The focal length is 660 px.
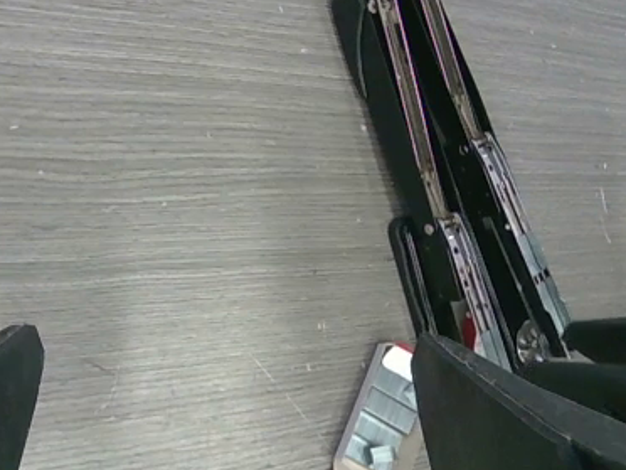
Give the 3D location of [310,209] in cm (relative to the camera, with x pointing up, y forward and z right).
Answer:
(1.3, 35.2, -0.2)

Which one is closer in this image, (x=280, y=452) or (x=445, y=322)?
(x=280, y=452)

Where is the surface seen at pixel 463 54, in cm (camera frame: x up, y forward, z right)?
(11.2, 42.8, 9.2)

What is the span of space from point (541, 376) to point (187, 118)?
0.21m

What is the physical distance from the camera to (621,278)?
1.592ft

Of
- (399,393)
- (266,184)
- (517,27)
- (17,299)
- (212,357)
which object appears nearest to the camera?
(17,299)

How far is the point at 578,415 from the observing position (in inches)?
3.88

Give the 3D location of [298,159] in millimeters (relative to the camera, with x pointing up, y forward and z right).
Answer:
(40, 352, -8)

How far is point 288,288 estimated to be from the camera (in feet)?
1.11

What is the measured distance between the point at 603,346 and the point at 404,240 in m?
0.11

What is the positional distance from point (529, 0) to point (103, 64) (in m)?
0.30

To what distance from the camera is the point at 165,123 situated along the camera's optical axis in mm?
313

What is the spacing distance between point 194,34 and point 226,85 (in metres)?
0.03

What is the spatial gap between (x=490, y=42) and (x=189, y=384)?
0.960 feet

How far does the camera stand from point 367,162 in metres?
0.38

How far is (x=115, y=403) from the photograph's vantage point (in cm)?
28.3

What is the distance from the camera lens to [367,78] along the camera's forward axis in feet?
1.21

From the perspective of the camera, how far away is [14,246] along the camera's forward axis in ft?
0.88

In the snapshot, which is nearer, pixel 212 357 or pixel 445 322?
pixel 212 357

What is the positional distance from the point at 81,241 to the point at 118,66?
85mm

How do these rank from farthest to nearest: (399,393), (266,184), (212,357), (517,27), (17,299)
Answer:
1. (517,27)
2. (399,393)
3. (266,184)
4. (212,357)
5. (17,299)

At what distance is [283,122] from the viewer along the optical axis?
350 millimetres

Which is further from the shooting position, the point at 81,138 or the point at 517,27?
the point at 517,27
